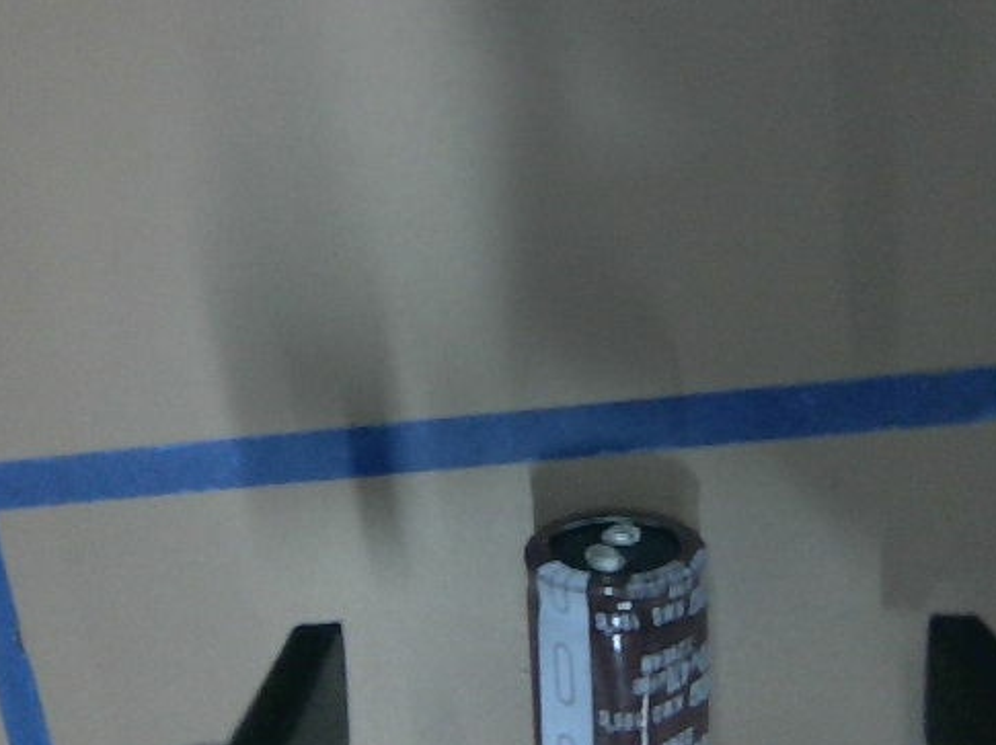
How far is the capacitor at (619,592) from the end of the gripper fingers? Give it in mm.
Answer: 21mm
